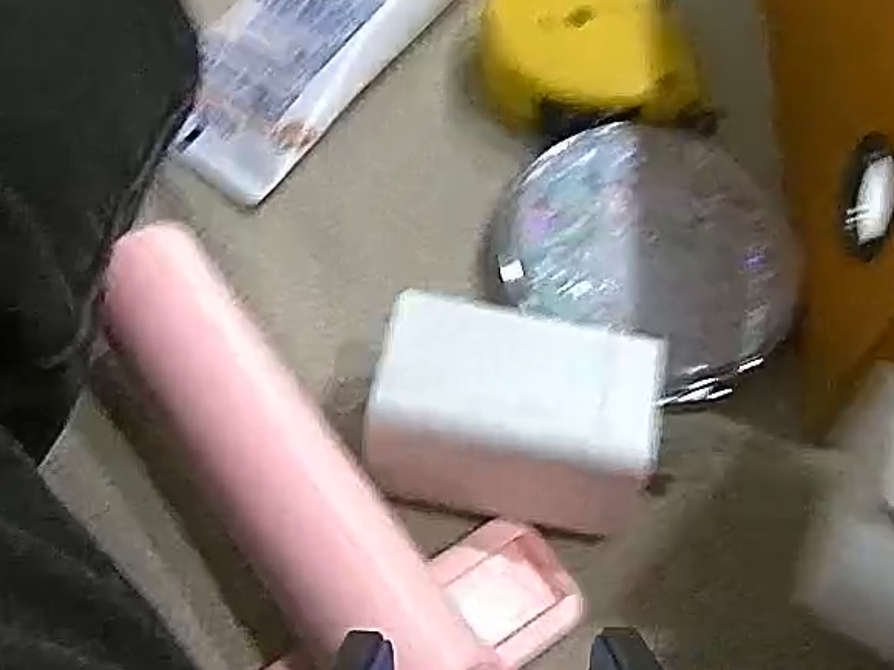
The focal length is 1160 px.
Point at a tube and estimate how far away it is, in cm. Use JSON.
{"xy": [363, 16], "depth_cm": 26.5}
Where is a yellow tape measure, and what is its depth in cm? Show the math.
Location: (584, 40)
Endpoints: (472, 53), (684, 37)
Size in pixels = sqrt((684 - 472)^2 + (53 - 37)^2) = 213 px
Actual size ≈ 5.2 cm
Distance = focal length * actual size / size in pixels = 1160 * 5.2 / 213 = 28.3 cm
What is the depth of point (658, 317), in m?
0.241
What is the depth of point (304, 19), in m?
0.268
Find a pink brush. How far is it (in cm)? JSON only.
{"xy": [325, 496], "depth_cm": 19.7}
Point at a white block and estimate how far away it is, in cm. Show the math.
Location: (518, 405)
Endpoints: (370, 388), (658, 445)
Size in pixels = sqrt((658 - 370)^2 + (445 - 388)^2) = 294 px
Actual size ≈ 5.2 cm
Distance = focal length * actual size / size in pixels = 1160 * 5.2 / 294 = 20.5 cm
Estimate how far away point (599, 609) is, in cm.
21.7
